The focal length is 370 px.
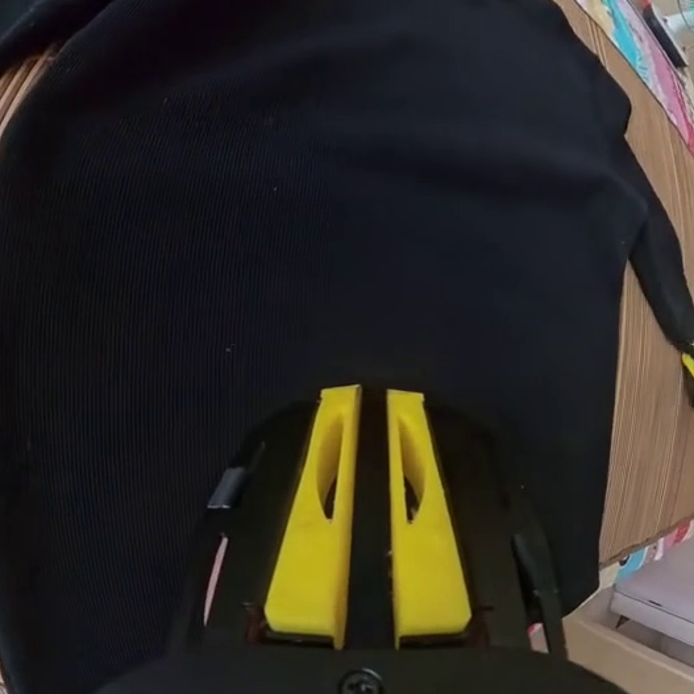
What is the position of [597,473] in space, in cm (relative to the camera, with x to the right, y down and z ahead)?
(27.9, 13.4, 33.6)

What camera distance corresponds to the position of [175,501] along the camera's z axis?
0.19 metres

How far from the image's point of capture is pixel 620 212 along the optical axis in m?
0.34

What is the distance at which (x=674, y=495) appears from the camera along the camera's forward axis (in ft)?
1.63

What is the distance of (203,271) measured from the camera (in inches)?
7.83

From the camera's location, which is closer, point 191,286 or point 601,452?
point 191,286

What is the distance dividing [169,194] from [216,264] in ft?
0.16

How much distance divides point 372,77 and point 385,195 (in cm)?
9.6

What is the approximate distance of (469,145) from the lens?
10.23 inches

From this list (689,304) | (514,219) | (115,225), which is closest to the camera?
(115,225)

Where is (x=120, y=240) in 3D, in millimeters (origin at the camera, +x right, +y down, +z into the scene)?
(-123, -61, 180)

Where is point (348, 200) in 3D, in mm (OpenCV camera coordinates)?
(0, -95, 232)

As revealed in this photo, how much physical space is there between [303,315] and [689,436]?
783 mm

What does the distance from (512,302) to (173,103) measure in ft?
0.92

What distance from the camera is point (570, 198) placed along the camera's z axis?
0.31m

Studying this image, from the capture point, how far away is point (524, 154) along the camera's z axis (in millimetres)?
278

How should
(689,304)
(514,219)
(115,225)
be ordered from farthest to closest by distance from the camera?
(689,304), (514,219), (115,225)

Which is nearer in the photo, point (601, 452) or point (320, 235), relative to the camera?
point (320, 235)

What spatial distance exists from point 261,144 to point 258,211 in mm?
45

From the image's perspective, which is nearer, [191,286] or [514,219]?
[191,286]

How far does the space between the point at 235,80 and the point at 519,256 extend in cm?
24.9

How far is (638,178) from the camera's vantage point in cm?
37.0

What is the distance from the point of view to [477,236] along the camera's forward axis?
0.27 metres
